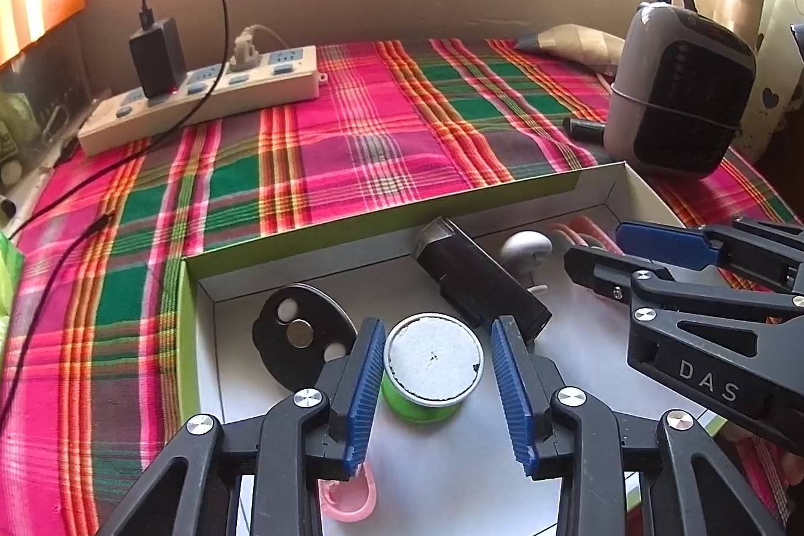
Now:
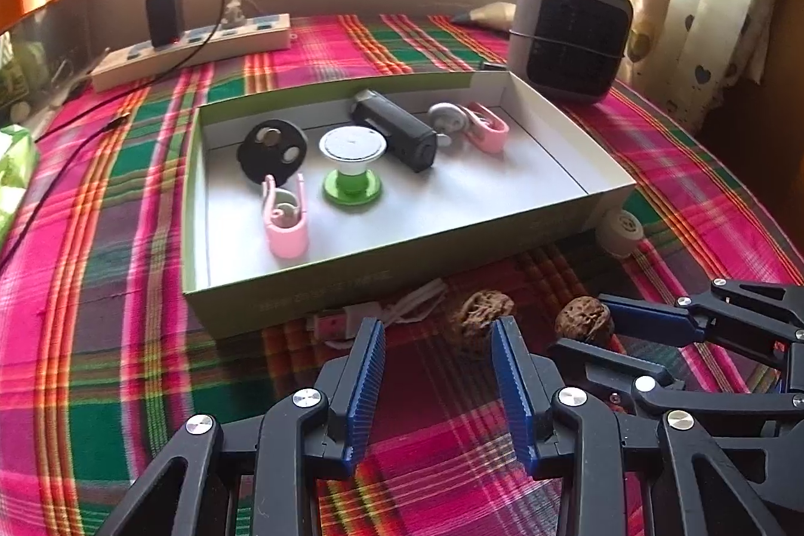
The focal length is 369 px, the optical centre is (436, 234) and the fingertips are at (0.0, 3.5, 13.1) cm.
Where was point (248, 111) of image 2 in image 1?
[263, 257]
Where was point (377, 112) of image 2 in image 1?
[456, 265]
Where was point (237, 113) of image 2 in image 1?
[246, 260]
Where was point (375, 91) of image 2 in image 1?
[450, 219]
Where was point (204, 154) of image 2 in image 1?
[205, 316]
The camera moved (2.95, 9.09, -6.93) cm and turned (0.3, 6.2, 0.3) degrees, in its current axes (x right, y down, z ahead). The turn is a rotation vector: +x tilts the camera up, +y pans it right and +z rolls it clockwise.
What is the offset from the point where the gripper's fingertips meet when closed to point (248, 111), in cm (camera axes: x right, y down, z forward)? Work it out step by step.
In image 1: (263, 257)
Lens distortion: too large to triangulate
Depth ≈ 20.6 cm
Right of the camera ≈ -12.1 cm
Down from the camera ≈ -7.9 cm
From the fingertips = (right, down, depth) − fingertips = (-12.1, -7.9, 20.6) − (0.0, 3.5, 13.1) = (-12.1, -11.4, 7.5) cm
Would the fingertips close on that exact spot? no
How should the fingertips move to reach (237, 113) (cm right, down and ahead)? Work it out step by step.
In image 1: (246, 260)
Lens distortion: too large to triangulate
Depth ≈ 20.3 cm
Right of the camera ≈ -12.8 cm
Down from the camera ≈ -7.8 cm
From the fingertips = (right, down, depth) − fingertips = (-12.8, -7.8, 20.3) − (0.0, 3.5, 13.1) = (-12.8, -11.3, 7.2) cm
Would the fingertips close on that exact spot? no
